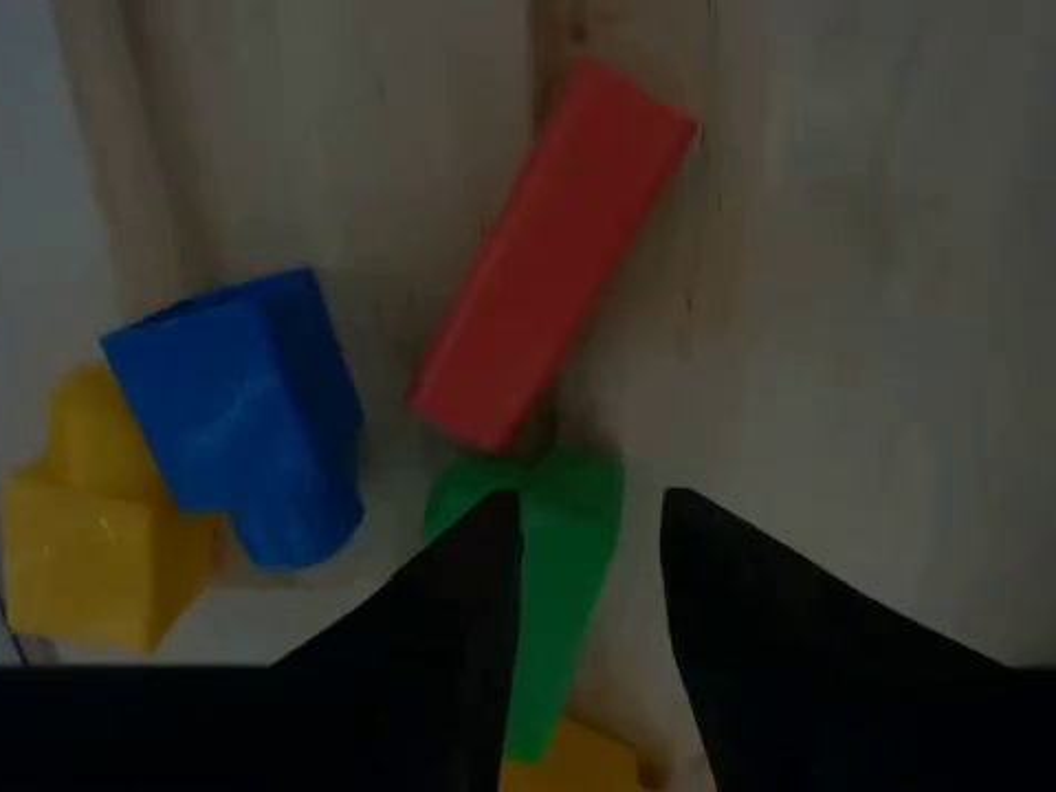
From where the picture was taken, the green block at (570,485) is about 15 centimetres away.
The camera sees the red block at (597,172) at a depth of 14 centimetres.
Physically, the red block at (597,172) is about 8 centimetres in length.
